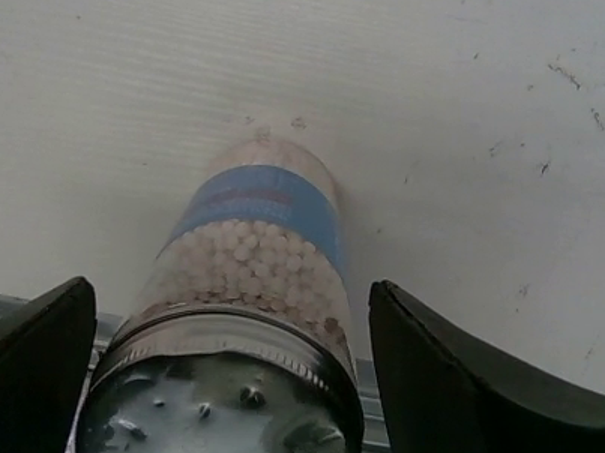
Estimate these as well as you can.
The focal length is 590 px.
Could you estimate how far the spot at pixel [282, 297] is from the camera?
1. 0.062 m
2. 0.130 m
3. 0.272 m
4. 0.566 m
2
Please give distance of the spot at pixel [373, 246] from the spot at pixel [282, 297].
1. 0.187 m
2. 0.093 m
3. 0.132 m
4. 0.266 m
3
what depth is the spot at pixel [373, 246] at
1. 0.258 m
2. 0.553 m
1
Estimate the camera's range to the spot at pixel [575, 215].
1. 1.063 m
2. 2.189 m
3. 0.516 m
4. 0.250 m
4
